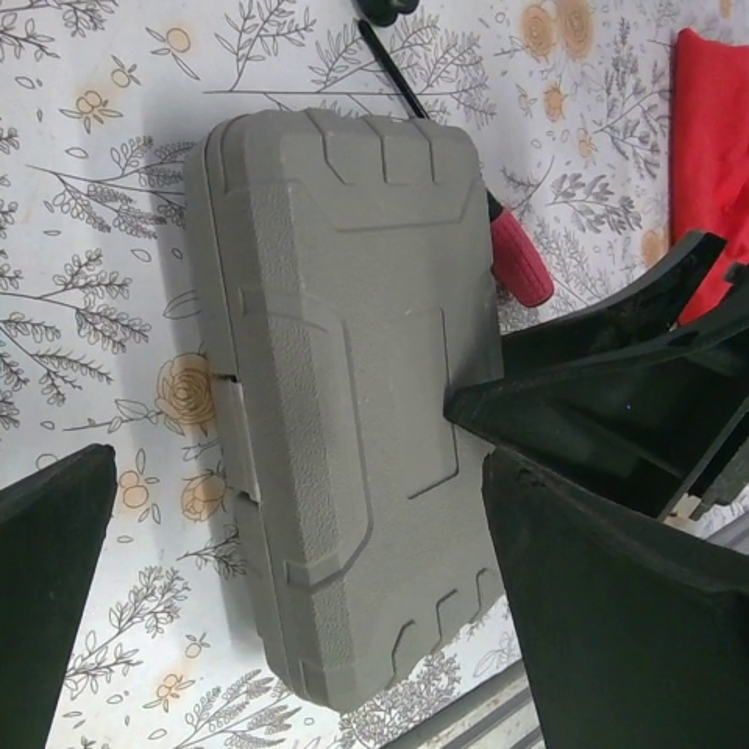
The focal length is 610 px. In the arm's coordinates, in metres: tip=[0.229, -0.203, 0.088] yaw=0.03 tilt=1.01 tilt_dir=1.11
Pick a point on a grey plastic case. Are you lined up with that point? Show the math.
Grey plastic case: pixel (340, 241)
Where the gripper would land if lowered vertically: (161, 429)
Offset right in the image ~ 0.041 m
Offset up in the image ~ 0.062 m
Image right, in the arm's axes = (cos(yaw), sin(yaw)) = (cos(0.03), sin(0.03)) = (1.000, 0.030)
Image up, in the arm's axes = (-sin(yaw), cos(yaw)) = (-0.030, 1.000)
Move = offset right * image right + offset up * image up = 0.041 * (1.000, 0.030) + 0.062 * (-0.030, 1.000) = (0.039, 0.063) m
Goal = tip + move = (0.229, -0.203) + (0.039, 0.063) = (0.268, -0.140) m
Length of the move = sqrt(0.039**2 + 0.063**2) = 0.074 m
Lined up (within 0.02 m)? 0.074 >= 0.02, so no
